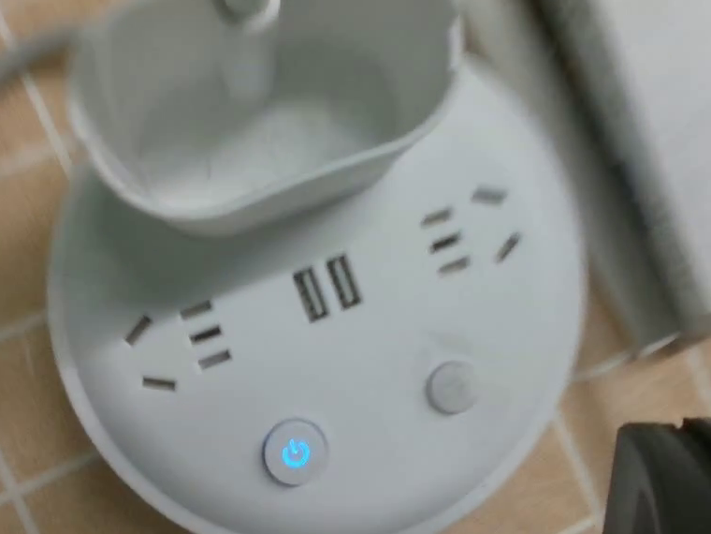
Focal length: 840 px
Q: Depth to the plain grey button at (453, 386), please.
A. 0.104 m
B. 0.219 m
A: B
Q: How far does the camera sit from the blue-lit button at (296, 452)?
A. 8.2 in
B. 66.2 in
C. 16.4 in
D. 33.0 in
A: A
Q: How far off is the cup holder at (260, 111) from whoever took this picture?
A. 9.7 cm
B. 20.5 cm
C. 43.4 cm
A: B
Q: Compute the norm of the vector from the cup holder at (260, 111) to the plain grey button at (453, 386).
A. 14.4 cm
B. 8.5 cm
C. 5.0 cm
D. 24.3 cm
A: B
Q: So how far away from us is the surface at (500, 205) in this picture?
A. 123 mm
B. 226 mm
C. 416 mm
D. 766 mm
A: B
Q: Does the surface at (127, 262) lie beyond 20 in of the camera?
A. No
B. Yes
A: A
